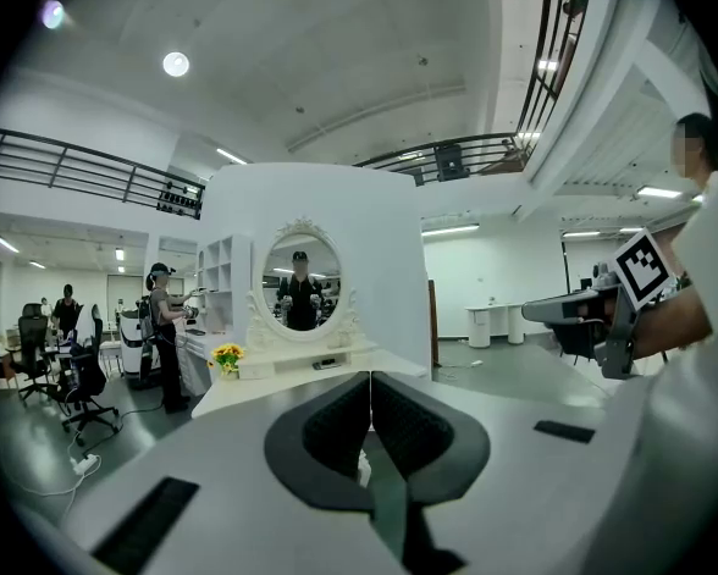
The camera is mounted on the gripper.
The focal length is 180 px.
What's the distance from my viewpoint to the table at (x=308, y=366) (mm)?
959 millimeters
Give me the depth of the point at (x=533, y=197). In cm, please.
215.4 centimeters
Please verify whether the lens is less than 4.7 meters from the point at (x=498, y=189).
Yes
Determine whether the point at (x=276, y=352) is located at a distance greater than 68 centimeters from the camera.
Yes
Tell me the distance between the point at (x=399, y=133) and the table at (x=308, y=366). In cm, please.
597.0 centimeters
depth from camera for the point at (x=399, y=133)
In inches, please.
166.3 inches
